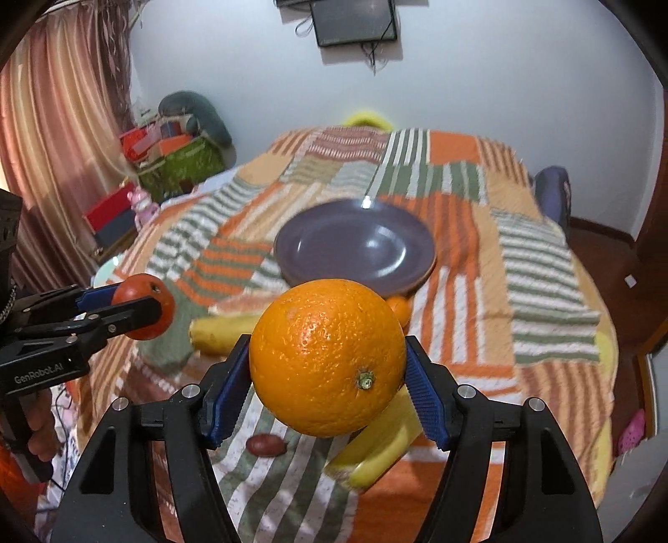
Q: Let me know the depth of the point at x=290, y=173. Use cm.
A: around 51.0cm
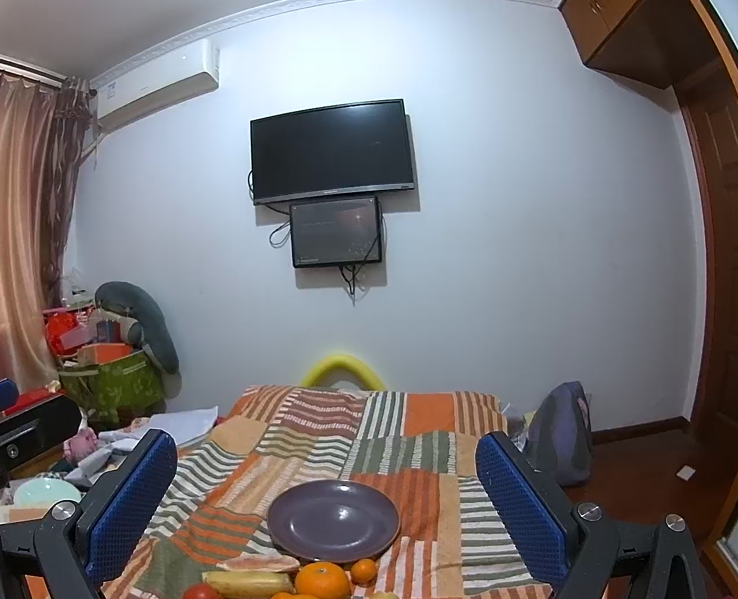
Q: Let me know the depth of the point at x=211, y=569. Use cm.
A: around 32.9cm
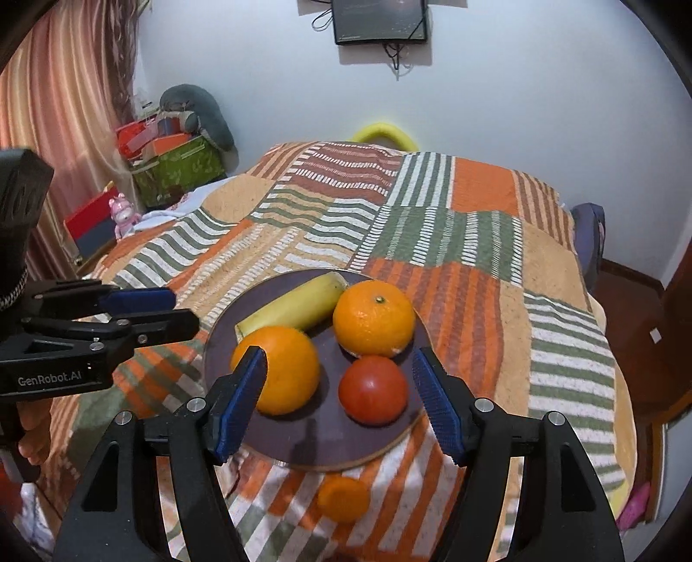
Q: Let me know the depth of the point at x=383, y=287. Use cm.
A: around 21.0cm
